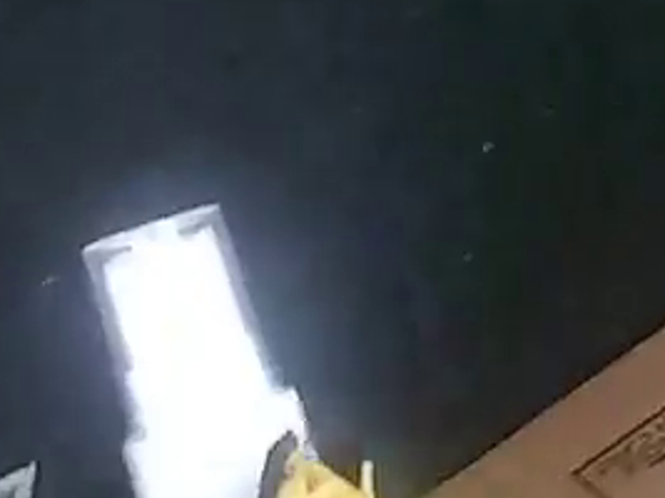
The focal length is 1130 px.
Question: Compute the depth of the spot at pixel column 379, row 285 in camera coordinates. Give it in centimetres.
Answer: 16.1 cm, roughly.

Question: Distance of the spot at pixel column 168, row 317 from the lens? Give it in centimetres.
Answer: It's roughly 13.5 cm from the lens.

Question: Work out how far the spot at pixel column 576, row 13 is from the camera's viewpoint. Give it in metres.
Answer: Roughly 0.159 m.

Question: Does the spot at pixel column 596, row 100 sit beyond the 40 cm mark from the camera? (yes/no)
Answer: No

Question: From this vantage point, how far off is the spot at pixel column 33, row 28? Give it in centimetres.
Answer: 13.7 cm from the camera.

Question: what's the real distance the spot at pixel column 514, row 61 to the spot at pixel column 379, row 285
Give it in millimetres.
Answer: Straight line: 34 mm.

